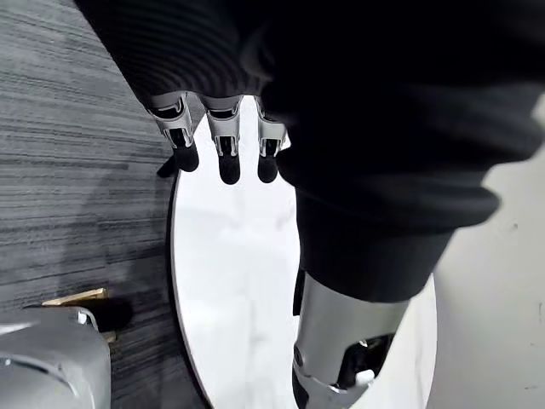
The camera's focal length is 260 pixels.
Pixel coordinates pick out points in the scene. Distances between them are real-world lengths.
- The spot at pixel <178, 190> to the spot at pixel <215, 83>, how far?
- 22.6 cm.
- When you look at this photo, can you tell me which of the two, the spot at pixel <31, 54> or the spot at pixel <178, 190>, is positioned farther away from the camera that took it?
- The spot at pixel <31, 54>.
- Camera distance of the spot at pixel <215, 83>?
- 8.5 cm.
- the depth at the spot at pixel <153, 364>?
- 62.6 cm.
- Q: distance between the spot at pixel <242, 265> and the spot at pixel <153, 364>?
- 49.4 cm.
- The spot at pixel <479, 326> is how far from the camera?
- 74.6 cm.
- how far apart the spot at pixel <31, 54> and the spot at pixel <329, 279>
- 88.1 cm.
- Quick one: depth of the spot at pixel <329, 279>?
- 7.4 cm.
